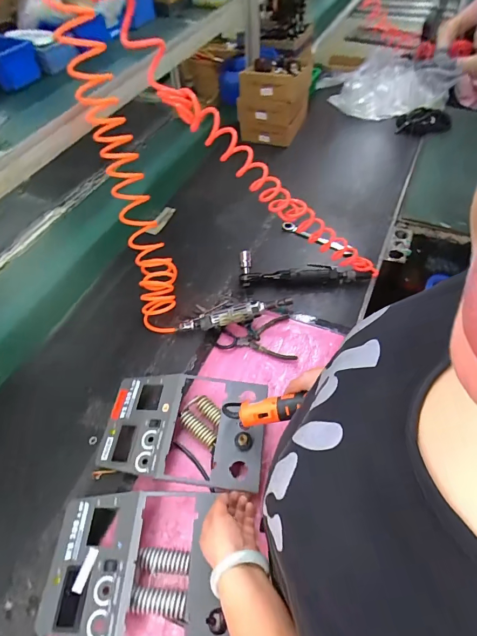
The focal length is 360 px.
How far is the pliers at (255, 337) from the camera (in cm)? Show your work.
Edge pixels: (219, 332), (289, 319)
Real size across the view: about 17.0 cm
Size in pixels = sqrt((289 - 219)^2 + (332 - 319)^2) = 71 px
Distance from the camera = focal length * real size / size in pixels = 360 * 17.0 / 71 = 86.2 cm
